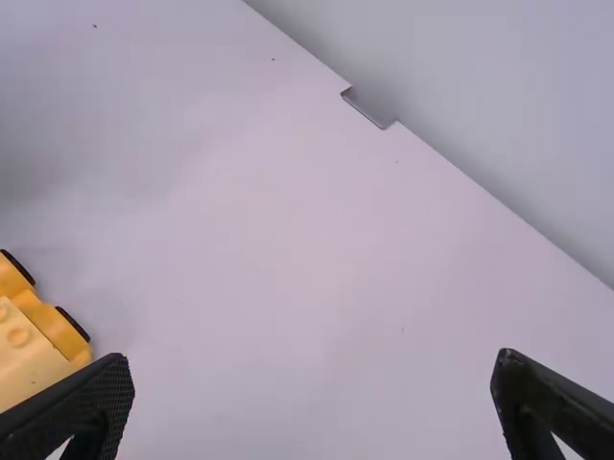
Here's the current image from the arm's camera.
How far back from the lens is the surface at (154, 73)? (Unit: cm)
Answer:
Around 34.8 centimeters.
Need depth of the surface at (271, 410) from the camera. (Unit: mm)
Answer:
Roughly 228 millimeters.
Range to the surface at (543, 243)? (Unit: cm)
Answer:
Looks like 38.7 centimeters.
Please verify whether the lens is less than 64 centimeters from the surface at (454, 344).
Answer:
Yes
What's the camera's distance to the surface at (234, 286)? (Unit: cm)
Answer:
26.2 centimeters or so.
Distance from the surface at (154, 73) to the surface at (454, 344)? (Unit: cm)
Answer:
~35.3 centimeters
